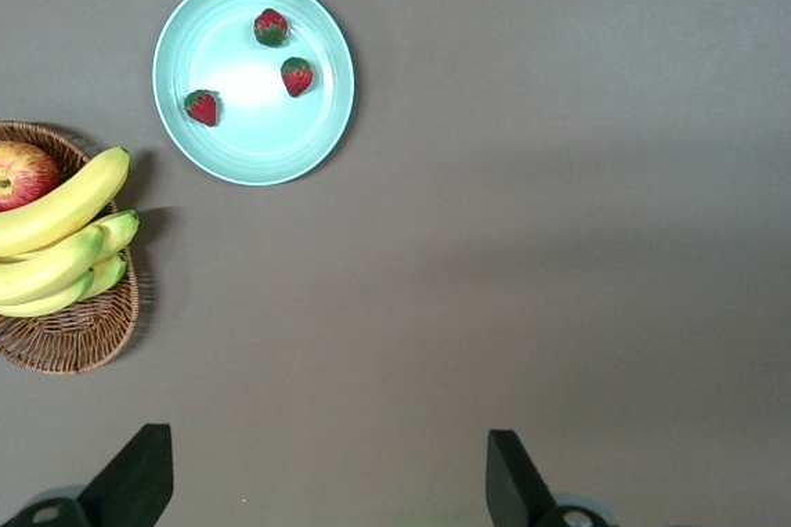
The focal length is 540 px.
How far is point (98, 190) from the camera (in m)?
0.509
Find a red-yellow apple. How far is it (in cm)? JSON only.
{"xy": [13, 174], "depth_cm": 50.4}
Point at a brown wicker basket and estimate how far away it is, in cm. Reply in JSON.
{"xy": [57, 334], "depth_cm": 61.1}
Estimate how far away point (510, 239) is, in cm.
58.2
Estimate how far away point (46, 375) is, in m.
0.638
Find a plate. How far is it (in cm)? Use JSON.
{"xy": [249, 143], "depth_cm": 55.4}
